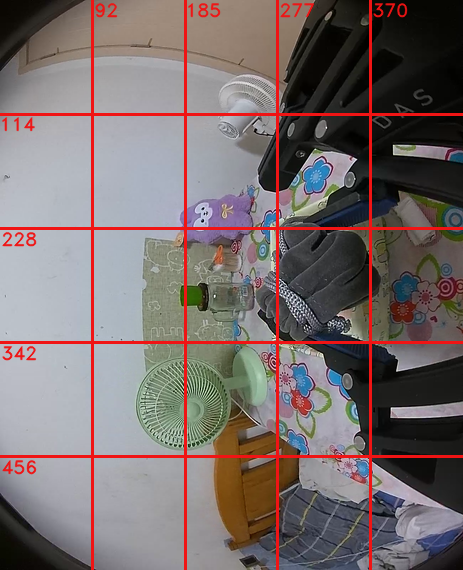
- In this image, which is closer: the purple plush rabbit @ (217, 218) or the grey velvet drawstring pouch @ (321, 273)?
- The grey velvet drawstring pouch
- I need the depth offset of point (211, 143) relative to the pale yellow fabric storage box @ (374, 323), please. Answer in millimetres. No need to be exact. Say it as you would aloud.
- Five hundred thirty millimetres
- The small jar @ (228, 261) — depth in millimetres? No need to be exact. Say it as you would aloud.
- Six hundred twenty-nine millimetres
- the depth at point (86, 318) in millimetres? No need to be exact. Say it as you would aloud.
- Four hundred eighty-five millimetres
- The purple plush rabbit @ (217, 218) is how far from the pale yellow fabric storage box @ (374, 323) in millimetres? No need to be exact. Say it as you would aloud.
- Four hundred eighty-eight millimetres
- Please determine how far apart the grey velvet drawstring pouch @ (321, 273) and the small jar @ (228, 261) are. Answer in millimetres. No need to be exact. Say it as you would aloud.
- Five hundred forty-six millimetres
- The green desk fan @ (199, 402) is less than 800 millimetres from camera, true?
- Yes
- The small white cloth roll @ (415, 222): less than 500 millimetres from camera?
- Yes
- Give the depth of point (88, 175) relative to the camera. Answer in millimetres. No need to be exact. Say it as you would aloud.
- Five hundred eleven millimetres
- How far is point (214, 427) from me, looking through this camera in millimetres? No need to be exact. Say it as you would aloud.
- Three hundred ninety-nine millimetres
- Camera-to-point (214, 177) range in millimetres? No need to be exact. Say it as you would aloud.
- Seven hundred thirty-seven millimetres
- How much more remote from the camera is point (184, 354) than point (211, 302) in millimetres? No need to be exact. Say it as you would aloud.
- Eighty-one millimetres
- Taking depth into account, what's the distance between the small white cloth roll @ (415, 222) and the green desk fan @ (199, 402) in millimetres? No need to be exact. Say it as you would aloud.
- Four hundred seventy-nine millimetres
